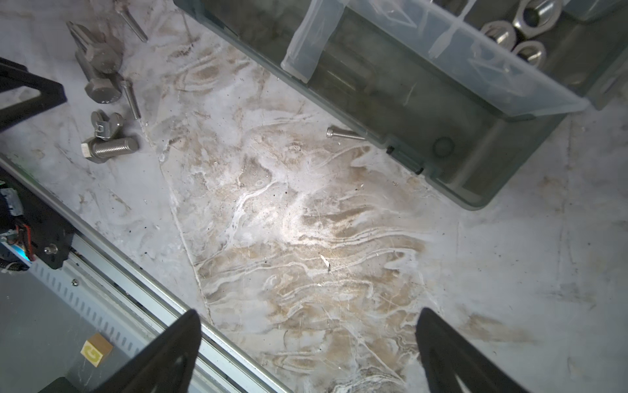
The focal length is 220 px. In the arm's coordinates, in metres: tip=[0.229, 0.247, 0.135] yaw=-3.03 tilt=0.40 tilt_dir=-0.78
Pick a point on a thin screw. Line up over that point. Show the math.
Thin screw: at (125, 84)
Going straight down, the gripper lands at: (339, 231)
Offset right in the picture ≈ -0.220 m
Offset up in the picture ≈ 0.134 m
Picture right, in the arm's axes = (cos(yaw), sin(yaw)) = (cos(-3.03), sin(-3.03)) = (-0.994, -0.111)
Picture up, in the arm's axes = (-sin(yaw), cos(yaw)) = (0.111, -0.994)
Move = offset right × picture right + offset up × picture up = -0.220 × (-0.994, -0.111) + 0.134 × (0.111, -0.994) = (0.234, -0.109) m
Goal = tip + move = (0.229, 0.247) + (0.234, -0.109) = (0.463, 0.138) m
Length of the move = √(0.234² + (-0.109)²) = 0.258 m
Lined up to begin with (within 0.02 m)? 0.258 ≥ 0.02, so no
